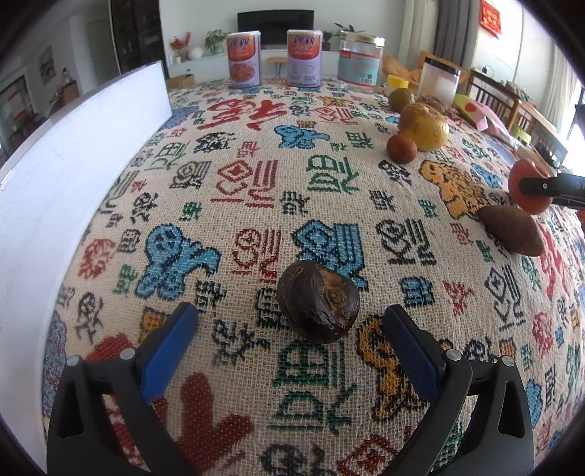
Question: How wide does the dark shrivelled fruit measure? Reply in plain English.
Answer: To fit around the dark shrivelled fruit, the fingers should spread 0.039 metres.

